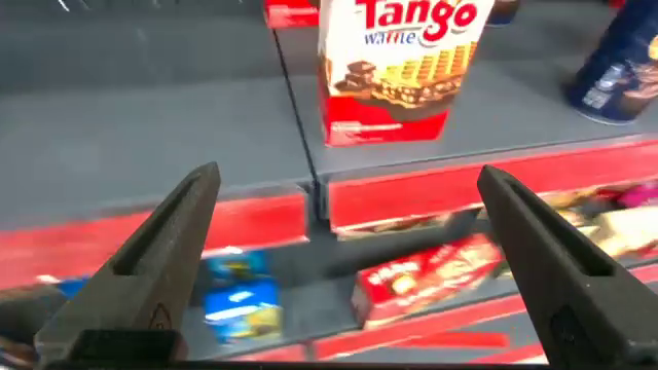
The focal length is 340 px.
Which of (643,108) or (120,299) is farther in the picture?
(643,108)

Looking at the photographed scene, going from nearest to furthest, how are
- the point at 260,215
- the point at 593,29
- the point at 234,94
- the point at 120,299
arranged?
1. the point at 120,299
2. the point at 260,215
3. the point at 234,94
4. the point at 593,29

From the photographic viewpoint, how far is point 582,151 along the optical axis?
28.9 cm

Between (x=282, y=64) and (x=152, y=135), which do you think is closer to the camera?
(x=152, y=135)

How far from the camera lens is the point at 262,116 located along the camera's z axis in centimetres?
29.4

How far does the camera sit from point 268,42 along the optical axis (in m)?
0.376

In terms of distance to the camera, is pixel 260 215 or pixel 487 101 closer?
pixel 260 215

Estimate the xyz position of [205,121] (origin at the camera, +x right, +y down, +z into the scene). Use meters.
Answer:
(-0.106, -0.054, 0.287)

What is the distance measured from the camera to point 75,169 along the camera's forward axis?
24.8 cm

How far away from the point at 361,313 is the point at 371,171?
376mm

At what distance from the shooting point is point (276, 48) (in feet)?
1.209

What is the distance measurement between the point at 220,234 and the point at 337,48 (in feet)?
0.506

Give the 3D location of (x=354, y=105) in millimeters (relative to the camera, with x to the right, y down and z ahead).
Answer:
(19, -59, 248)

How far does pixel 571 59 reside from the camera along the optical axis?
0.380 meters

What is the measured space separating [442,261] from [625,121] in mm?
315

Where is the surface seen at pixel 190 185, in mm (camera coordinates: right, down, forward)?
(-43, 0, 105)

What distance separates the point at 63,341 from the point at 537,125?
0.346m

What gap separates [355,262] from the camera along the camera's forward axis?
0.646 metres

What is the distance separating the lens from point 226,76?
12.99 inches

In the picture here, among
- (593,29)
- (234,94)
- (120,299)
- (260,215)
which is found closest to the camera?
(120,299)

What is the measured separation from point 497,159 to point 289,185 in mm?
171

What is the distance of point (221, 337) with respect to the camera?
1.620 feet

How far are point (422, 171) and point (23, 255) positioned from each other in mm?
282
